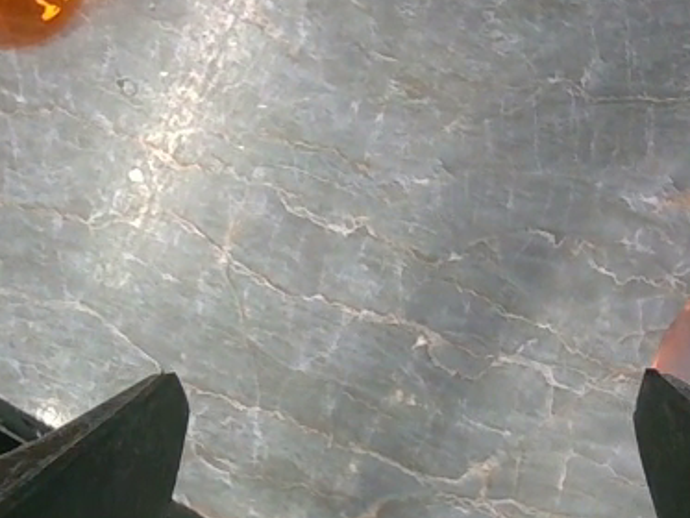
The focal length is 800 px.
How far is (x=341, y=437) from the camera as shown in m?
0.406

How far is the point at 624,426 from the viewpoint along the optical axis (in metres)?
0.373

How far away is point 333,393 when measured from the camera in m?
0.401

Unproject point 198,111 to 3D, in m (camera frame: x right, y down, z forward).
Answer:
(-0.067, -0.068, 0.381)

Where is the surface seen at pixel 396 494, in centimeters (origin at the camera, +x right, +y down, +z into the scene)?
(2.7, 12.2, 40.7)

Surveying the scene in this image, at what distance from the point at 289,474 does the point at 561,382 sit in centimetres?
15.0

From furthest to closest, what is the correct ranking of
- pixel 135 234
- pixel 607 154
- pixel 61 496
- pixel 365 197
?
pixel 135 234 → pixel 365 197 → pixel 607 154 → pixel 61 496

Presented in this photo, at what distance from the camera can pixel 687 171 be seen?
0.339 metres

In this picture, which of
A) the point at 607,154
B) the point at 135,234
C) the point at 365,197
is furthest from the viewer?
the point at 135,234

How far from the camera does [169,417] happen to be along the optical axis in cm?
14.4

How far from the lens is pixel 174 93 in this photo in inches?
15.04

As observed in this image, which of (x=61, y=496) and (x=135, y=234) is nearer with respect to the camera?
(x=61, y=496)

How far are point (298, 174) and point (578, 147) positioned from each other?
0.128 meters

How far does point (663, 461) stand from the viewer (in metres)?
0.129

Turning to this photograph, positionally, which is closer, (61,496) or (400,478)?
(61,496)

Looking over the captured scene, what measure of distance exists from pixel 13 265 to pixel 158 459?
0.319 meters

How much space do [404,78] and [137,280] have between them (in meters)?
0.167

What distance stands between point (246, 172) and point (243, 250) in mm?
38

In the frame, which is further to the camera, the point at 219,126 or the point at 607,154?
the point at 219,126

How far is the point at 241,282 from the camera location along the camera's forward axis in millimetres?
398

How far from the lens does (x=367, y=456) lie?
406 mm

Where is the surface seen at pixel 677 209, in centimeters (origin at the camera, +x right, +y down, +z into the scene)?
(14.8, -2.2, 34.4)

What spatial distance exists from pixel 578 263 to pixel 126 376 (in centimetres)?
23.7
